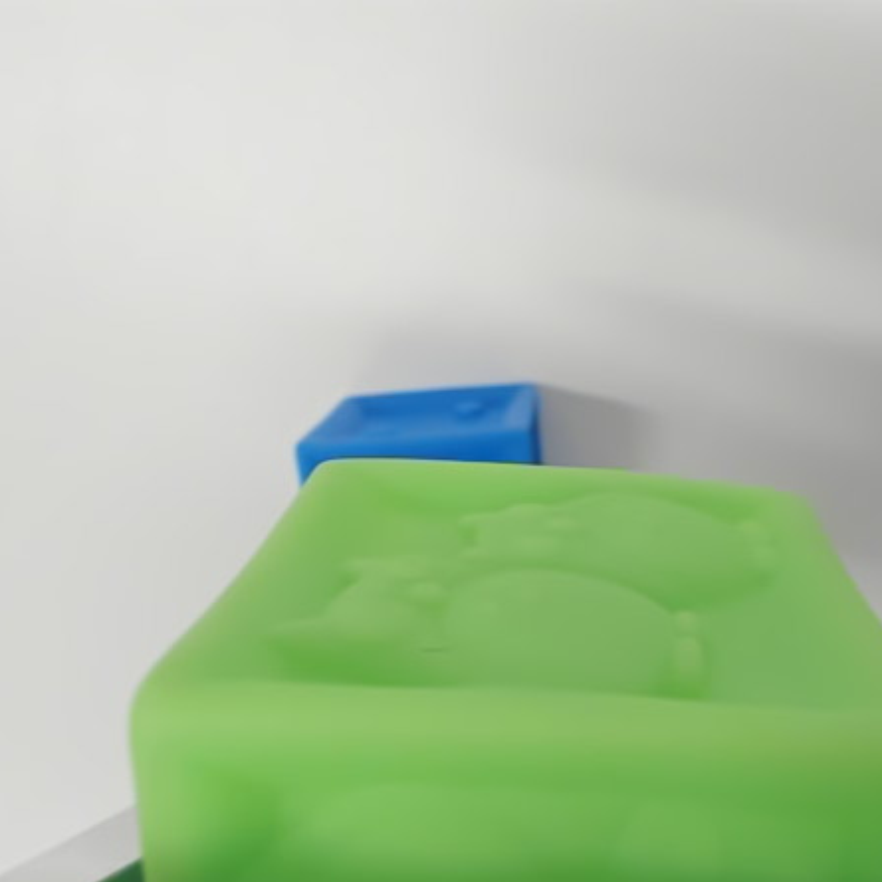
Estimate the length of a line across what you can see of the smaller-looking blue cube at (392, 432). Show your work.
Real size: about 5.5 cm
Edge pixels: (304, 439), (537, 421)
Size in the image = sqrt((537 - 304)^2 + (439 - 421)^2) = 234 px
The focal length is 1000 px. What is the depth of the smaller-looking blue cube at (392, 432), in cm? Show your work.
Distance from the camera = focal length * real size / size in the image = 1000 * 5.5 / 234 = 23.5 cm
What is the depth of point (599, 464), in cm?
28.4
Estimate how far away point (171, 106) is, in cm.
25.9
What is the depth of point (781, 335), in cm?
27.2
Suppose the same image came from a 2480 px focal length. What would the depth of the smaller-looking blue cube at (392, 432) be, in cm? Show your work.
Distance from the camera = focal length * real size / size in the image = 2480 * 5.5 / 234 = 58.3 cm
